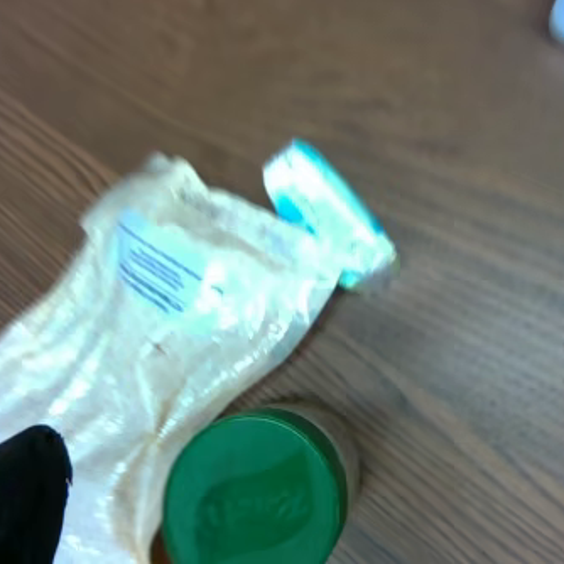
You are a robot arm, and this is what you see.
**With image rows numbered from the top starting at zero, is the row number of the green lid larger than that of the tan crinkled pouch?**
yes

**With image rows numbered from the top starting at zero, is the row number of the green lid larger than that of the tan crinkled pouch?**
yes

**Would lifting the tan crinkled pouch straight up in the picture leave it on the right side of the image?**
no

